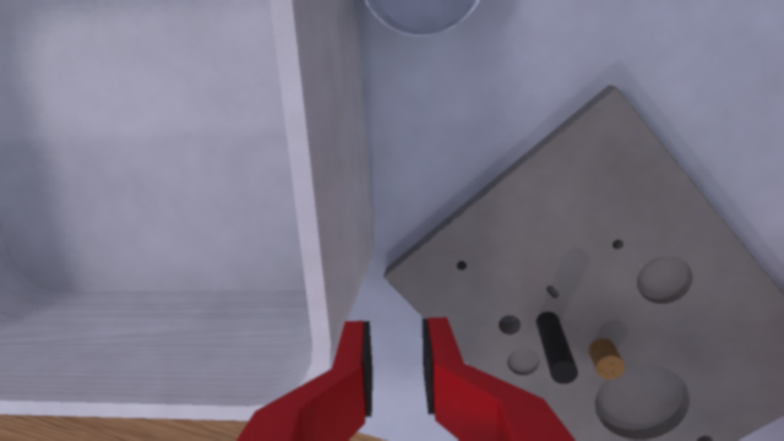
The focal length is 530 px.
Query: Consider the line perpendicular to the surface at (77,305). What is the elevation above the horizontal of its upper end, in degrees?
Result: 0°
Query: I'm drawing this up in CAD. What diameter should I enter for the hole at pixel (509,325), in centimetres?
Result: 1.3 cm
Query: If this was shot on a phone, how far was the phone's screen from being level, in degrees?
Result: 20°
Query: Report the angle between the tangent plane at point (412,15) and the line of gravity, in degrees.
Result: 90°
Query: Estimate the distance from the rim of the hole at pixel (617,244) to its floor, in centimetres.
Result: 0.6 cm
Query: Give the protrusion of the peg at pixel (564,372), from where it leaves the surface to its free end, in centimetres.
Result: 4.9 cm
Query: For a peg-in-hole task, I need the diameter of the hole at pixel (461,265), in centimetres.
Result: 0.6 cm
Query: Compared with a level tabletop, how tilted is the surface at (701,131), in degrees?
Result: 0°
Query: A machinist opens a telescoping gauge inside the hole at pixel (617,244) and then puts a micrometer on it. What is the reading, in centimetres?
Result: 0.6 cm
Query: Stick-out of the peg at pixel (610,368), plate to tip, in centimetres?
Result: 1.8 cm
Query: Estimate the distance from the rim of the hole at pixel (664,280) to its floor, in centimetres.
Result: 0.6 cm
